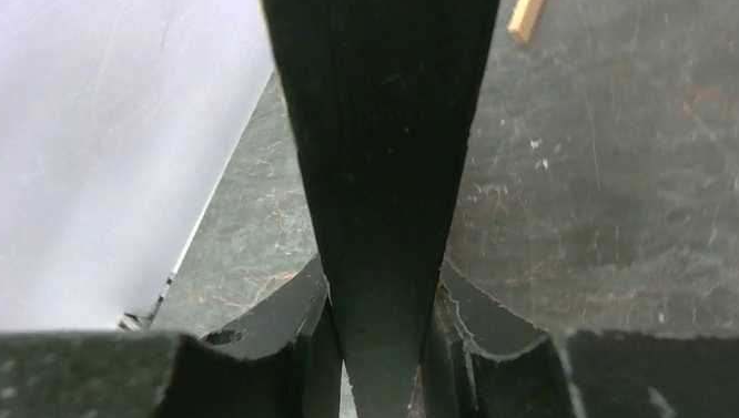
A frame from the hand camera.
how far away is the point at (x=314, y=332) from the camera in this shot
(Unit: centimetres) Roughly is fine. 8 cm
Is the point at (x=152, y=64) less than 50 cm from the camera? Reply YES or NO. NO
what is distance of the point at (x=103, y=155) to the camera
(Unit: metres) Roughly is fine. 0.72 m
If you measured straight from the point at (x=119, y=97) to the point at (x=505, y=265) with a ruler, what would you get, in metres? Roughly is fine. 0.61 m
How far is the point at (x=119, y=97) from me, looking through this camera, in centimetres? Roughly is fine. 72 cm
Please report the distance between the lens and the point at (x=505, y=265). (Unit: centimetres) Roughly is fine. 41 cm
